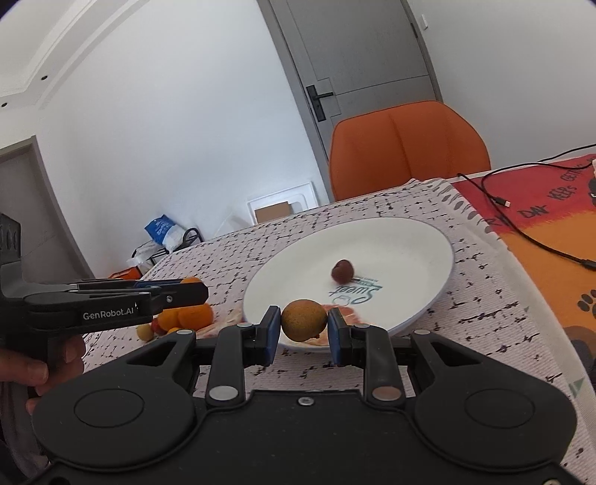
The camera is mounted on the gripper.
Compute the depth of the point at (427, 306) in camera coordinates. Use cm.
17.3cm
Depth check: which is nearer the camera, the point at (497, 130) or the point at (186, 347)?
The point at (186, 347)
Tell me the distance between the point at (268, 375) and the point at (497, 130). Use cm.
126.3cm
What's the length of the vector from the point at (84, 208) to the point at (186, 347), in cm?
292.0cm
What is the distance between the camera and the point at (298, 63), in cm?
142.3cm
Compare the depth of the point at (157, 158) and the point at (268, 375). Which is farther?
The point at (157, 158)
